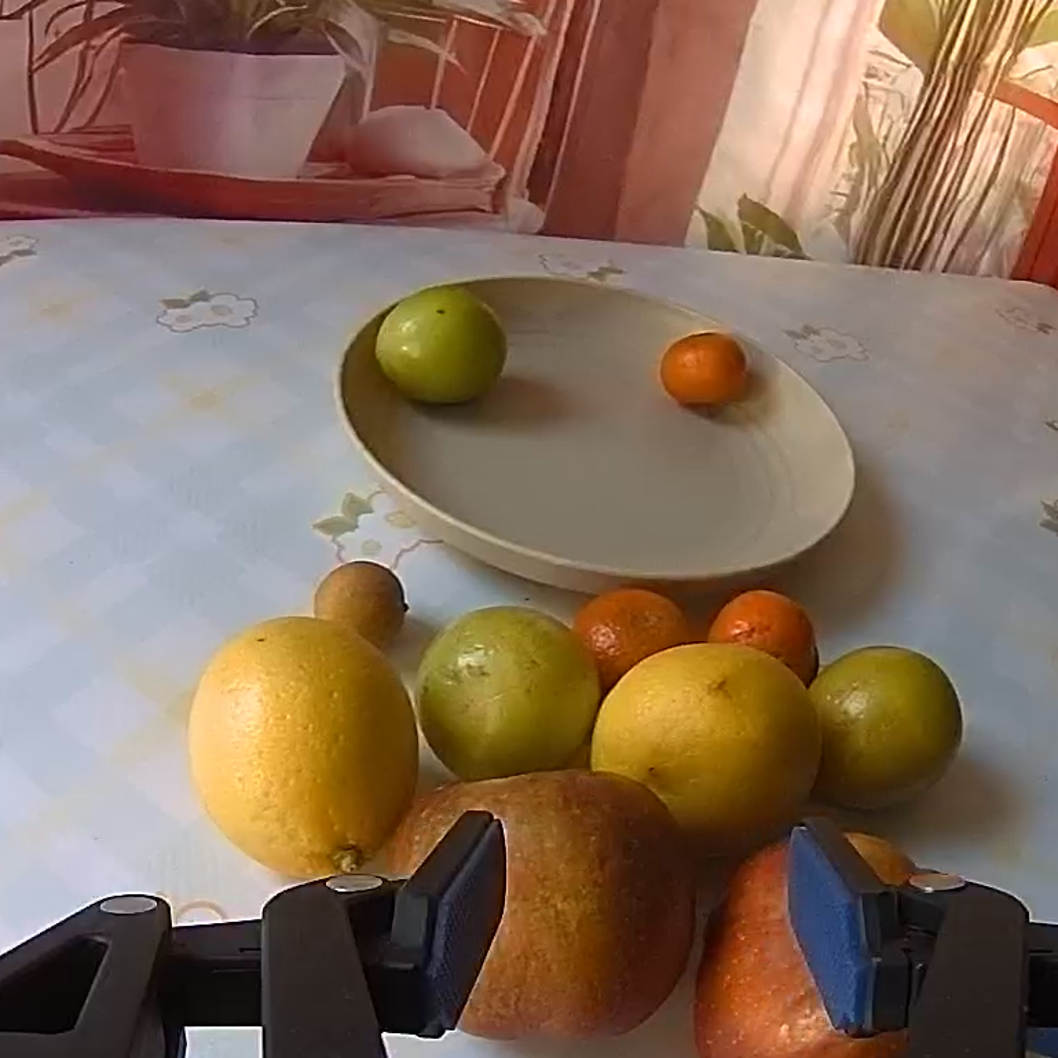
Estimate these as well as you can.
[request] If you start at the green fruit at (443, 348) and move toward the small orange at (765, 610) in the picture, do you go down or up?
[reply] Down.
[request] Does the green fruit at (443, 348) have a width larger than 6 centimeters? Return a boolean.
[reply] False
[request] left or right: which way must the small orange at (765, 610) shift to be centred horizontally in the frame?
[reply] Left.
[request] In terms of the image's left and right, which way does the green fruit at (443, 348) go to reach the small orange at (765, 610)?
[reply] Right.
